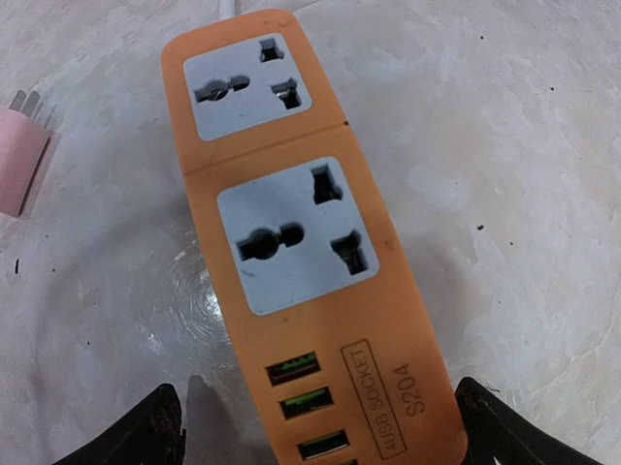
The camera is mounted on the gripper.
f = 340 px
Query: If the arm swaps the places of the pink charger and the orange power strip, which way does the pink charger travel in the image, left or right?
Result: Right
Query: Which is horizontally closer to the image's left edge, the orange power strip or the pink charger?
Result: The pink charger
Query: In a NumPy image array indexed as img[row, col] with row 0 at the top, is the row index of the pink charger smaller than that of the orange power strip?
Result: Yes
